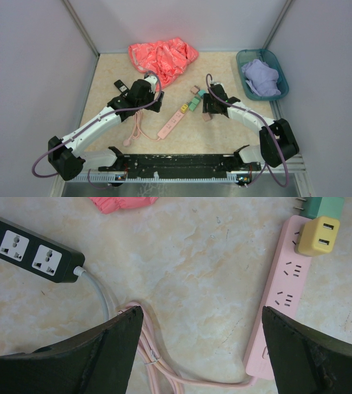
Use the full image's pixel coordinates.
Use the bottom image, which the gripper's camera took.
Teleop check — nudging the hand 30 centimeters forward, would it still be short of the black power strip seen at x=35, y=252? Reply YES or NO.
NO
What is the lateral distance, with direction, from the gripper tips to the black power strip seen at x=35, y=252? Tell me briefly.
22.9 centimeters left, roughly.
